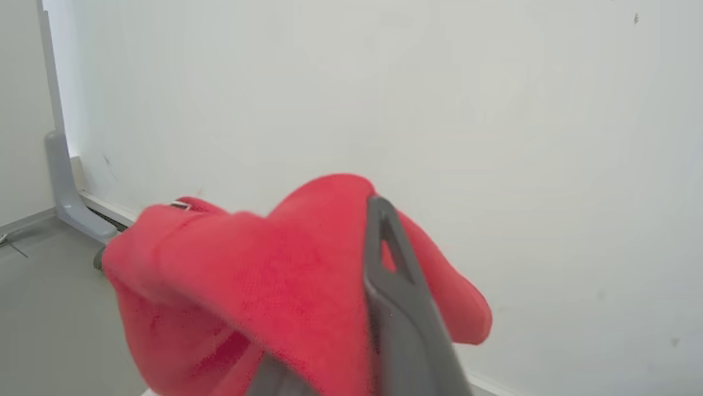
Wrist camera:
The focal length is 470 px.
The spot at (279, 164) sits 747 mm from the camera.
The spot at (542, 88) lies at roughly 508 mm from the camera.
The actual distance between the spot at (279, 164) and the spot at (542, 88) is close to 411 mm.
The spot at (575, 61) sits 481 mm from the camera.
